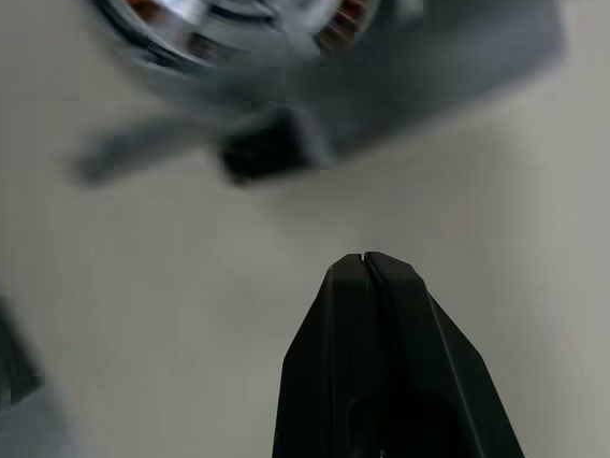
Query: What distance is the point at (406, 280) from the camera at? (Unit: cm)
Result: About 7.7cm.
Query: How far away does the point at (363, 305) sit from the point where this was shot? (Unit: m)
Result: Maybe 0.073m.
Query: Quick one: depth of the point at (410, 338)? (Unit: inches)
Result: 2.6in, roughly.
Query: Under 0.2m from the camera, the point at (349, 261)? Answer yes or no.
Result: yes
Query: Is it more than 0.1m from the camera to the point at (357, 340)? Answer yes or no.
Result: no
